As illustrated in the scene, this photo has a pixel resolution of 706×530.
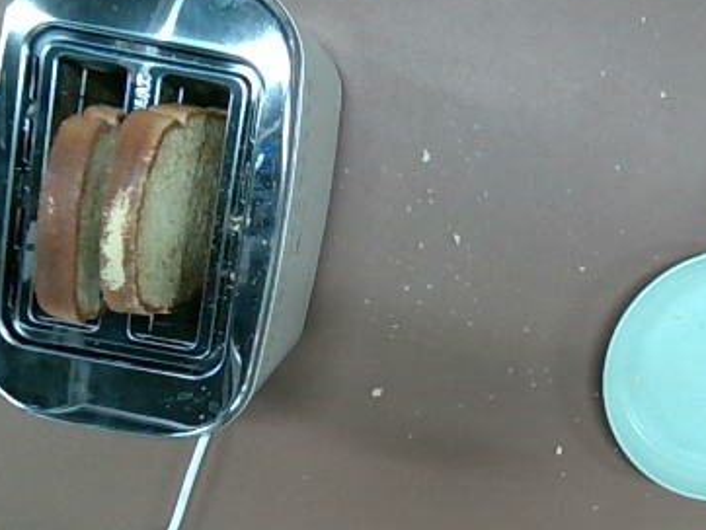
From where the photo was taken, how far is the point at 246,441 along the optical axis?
1.983 ft

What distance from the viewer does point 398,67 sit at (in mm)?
557

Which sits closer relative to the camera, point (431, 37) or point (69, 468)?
point (431, 37)

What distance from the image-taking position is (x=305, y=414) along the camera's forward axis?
59.7cm

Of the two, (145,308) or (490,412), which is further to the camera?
(490,412)

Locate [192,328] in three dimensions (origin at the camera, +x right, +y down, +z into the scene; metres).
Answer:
(-0.084, 0.034, 0.415)

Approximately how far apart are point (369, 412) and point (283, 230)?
23.3cm

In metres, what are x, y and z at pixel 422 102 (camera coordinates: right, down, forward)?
(0.052, -0.120, 0.558)

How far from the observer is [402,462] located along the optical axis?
23.36 inches

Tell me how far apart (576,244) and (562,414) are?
0.13m

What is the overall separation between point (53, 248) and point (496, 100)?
0.33 meters

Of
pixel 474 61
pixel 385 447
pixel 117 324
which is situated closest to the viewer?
pixel 117 324

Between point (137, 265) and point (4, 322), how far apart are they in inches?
3.95

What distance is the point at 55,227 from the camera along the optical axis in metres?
0.36

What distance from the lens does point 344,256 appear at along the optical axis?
578 millimetres

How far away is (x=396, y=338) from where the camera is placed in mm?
582

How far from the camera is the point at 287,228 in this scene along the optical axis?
408 mm

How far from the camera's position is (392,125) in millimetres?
562

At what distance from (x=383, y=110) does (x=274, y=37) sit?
187 mm

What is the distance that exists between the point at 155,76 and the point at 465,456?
364mm

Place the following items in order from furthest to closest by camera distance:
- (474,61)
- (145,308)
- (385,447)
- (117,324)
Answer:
1. (385,447)
2. (474,61)
3. (117,324)
4. (145,308)

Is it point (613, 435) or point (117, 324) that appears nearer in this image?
point (117, 324)

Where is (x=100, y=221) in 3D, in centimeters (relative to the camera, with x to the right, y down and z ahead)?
(-12.0, -2.1, 38.3)
